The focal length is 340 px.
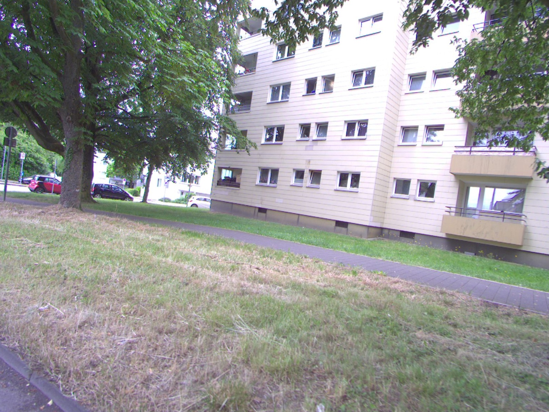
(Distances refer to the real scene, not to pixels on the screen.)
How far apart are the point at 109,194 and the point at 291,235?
2547 cm

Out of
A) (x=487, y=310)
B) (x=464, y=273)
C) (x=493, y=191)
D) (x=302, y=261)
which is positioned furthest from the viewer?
(x=493, y=191)

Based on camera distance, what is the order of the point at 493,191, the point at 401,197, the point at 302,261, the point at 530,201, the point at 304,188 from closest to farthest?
the point at 302,261, the point at 530,201, the point at 493,191, the point at 401,197, the point at 304,188

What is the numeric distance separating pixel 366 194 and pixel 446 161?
3.96 metres

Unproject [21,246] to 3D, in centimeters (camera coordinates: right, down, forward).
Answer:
(-431, 67, 595)

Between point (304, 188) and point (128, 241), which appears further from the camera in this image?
point (304, 188)

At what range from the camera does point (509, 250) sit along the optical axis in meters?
13.8

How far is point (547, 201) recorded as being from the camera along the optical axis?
13052 mm

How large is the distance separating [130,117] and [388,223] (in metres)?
16.8

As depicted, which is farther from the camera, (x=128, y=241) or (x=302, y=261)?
(x=302, y=261)

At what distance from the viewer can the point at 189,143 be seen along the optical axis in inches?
749

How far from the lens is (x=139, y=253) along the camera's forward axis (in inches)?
247

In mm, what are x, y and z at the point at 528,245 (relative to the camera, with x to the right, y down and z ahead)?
(10358, 1543, 13325)

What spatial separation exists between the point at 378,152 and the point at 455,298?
458 inches

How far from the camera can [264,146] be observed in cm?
2245

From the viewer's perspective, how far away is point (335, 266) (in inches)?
304

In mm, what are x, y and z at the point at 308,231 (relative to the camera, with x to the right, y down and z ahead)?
(1699, 1230, 16595)

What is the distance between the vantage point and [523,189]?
14.5 metres

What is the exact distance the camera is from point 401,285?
21.9ft

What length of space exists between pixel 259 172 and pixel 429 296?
694 inches

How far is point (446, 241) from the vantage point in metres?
15.5

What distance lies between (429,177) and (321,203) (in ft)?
18.8
